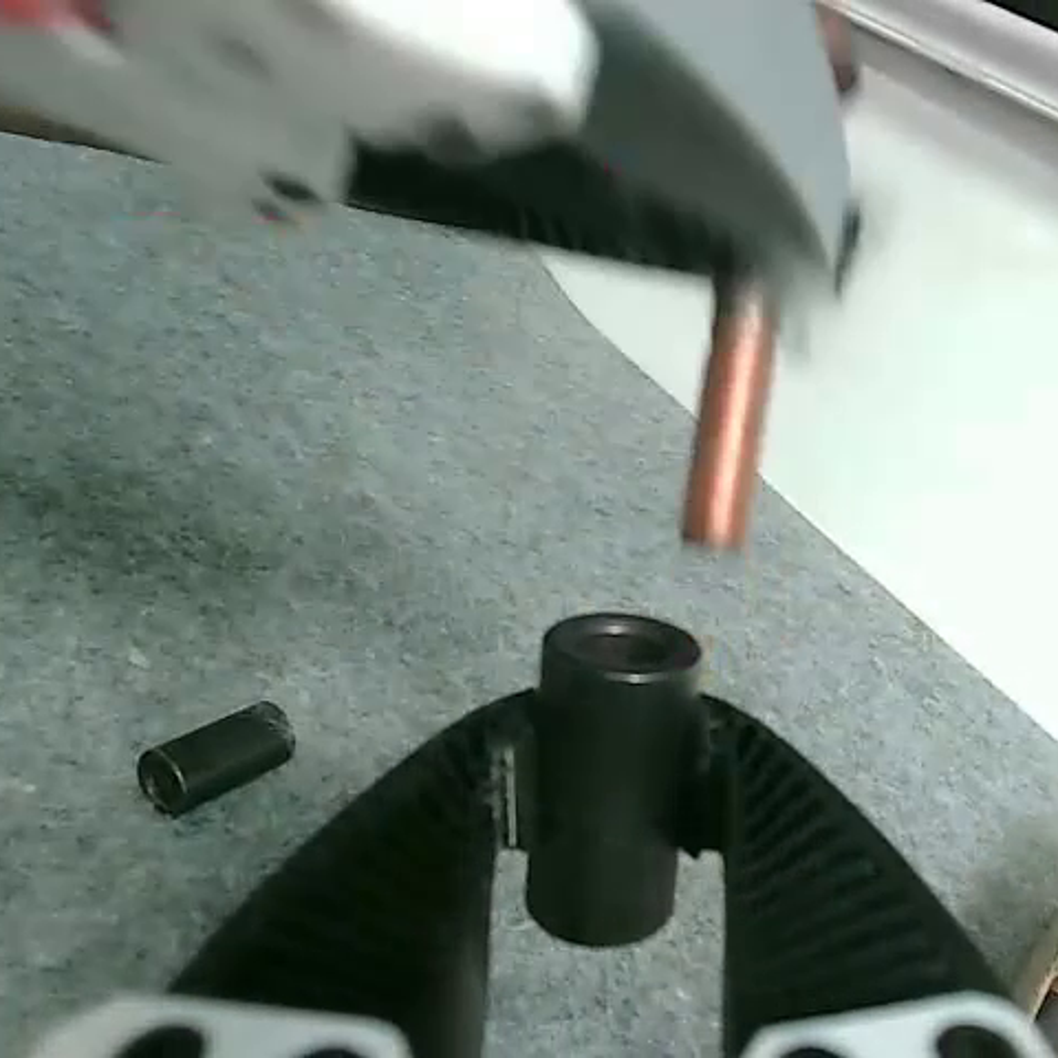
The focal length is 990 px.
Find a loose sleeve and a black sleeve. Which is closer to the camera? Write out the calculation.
Loose sleeve: pixel (212, 757), depth ≈ 24.7 cm
Black sleeve: pixel (613, 781), depth ≈ 11.3 cm
Comparison: 11.3 < 24.7
Closer to the camera: black sleeve
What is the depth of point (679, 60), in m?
0.084
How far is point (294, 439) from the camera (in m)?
0.399
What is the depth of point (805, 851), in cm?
9.7
